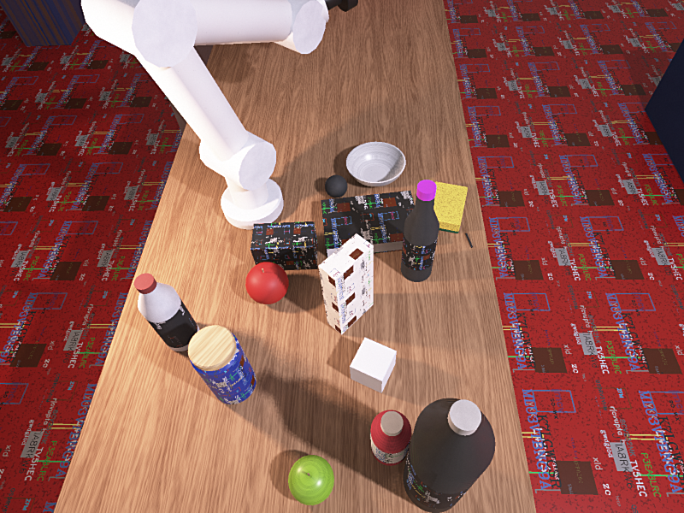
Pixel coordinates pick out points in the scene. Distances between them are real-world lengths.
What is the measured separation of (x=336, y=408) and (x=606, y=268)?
1300 mm

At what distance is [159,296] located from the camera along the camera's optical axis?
0.745 m

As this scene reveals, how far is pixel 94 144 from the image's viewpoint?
219.8 centimetres

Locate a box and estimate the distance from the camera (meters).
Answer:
(348, 283), 0.755 meters

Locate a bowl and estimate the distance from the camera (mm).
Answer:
(375,163), 1107 mm

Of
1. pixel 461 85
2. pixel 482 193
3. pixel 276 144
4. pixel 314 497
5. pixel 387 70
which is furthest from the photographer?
pixel 461 85

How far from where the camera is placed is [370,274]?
31.49 inches

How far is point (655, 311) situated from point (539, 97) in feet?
3.773

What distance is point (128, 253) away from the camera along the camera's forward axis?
181.5 centimetres

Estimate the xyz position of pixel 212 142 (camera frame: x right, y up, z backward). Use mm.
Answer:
(-226, 199, -832)

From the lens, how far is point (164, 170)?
2073 mm

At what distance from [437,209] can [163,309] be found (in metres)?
0.560

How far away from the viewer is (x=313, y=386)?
80.8cm

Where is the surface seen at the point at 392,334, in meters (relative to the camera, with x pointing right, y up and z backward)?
(0.090, -0.140, -0.856)

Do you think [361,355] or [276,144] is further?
[276,144]

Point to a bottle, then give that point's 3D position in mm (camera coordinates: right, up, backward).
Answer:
[390,437], at (66, -246, -649)

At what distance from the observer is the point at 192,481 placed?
729 millimetres

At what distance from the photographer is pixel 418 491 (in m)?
0.619

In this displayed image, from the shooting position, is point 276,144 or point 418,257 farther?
point 276,144

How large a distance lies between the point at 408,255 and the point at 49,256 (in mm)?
1572
